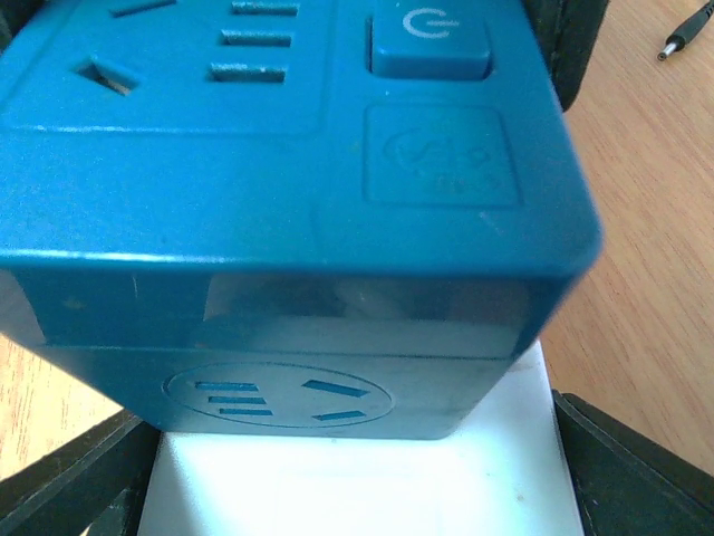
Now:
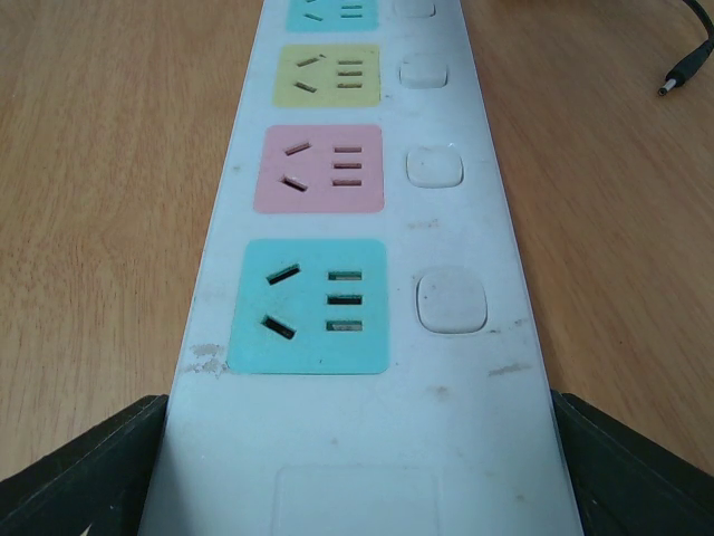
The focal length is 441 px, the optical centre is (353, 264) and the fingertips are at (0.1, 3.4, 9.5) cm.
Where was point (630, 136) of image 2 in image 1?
[629, 100]
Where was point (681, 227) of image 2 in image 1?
[679, 185]
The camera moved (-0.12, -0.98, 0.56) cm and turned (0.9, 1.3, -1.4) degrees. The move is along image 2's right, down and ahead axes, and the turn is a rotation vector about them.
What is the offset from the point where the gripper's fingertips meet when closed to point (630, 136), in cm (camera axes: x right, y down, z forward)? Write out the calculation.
In image 1: (629, 100)
Lens distortion: small, but the point shifts too little to triangulate reliably
Estimated depth ≈ 17.3 cm
Right of the camera ≈ 11.0 cm
Down from the camera ≈ -5.1 cm
From the fingertips = (right, down, depth) - fingertips = (11.0, -5.1, 17.3) - (0.1, 3.4, 9.5) = (10.9, -8.5, 7.8) cm
Is that point where the fingertips would close? no
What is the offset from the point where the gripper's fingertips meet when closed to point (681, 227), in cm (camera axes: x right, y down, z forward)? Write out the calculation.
In image 1: (679, 185)
Lens distortion: small
Without the rotation = (679, 185) rotated by (-0.9, -1.3, 1.4) degrees = (665, 201)
Shift in y = 201 - 227 = -26 px
Pixels from centre = 201 - 264 = -63 px
Depth = (focal length × move down - pixels from centre × move ahead) / shift = (441 × (-0.98) - (-63) × 0.56) / (-26) = (-432.18 - (-35.28)) / (-26) = -396.9 / (-26) = 15.3 cm
Right of the camera = (x - centre x) × depth / focal length = (681 - 353) × 15.3 / 441 = 11.4 cm
Down from the camera = (y - centre y) × depth / focal length = (227 - 264) × 15.3 / 441 = -1.3 cm
From the fingertips = (right, down, depth) - fingertips = (11.4, -1.3, 15.3) - (0.1, 3.4, 9.5) = (11.3, -4.7, 5.8) cm
Is that point where the fingertips would close? no
